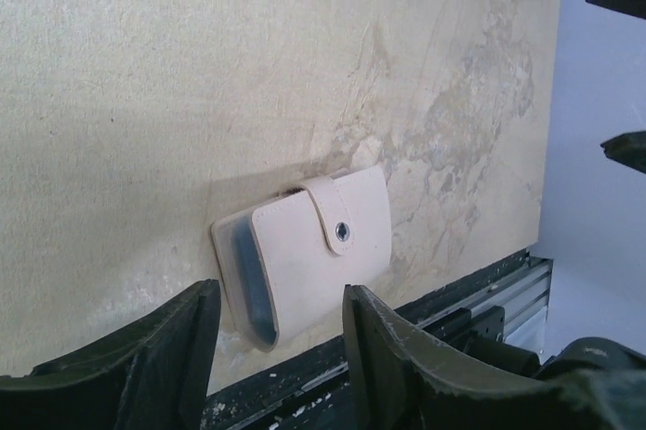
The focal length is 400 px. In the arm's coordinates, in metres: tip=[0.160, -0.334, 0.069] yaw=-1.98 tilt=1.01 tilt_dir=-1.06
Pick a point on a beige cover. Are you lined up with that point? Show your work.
Beige cover: pixel (313, 262)
Where the gripper would land if it went straight down: (197, 266)
Offset right in the picture ≈ 0.049 m
Offset up in the picture ≈ 0.000 m
Picture right, in the arm's axes = (cos(yaw), sin(yaw)) = (cos(-1.98), sin(-1.98)) = (-0.398, -0.917)
Picture up, in the arm's axes = (-sin(yaw), cos(yaw)) = (0.917, -0.398)
Move = offset right × picture right + offset up × picture up = 0.049 × (-0.398, -0.917) + 0.000 × (0.917, -0.398) = (-0.020, -0.045) m
New position = tip + move = (0.160, -0.334) + (-0.020, -0.045) = (0.140, -0.379) m
Length of the move = √((-0.020)² + (-0.045)²) = 0.049 m
Lined up (within 0.02 m)? 0.049 ≥ 0.02, so no
